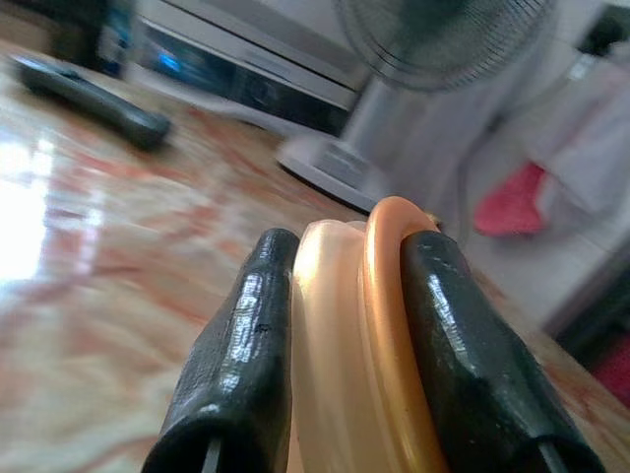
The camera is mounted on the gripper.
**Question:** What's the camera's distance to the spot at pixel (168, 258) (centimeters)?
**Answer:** About 36.0 centimeters from the camera.

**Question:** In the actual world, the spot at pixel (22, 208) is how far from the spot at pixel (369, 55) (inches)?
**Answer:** About 22.9 inches.

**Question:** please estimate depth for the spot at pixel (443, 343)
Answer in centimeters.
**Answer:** It's roughly 6.3 centimeters from the lens.

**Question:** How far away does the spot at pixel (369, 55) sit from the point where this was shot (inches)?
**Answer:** Somewhere near 27.6 inches.

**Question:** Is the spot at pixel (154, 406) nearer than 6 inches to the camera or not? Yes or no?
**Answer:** No

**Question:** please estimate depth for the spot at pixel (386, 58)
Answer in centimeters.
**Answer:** Its depth is about 68.3 centimeters.

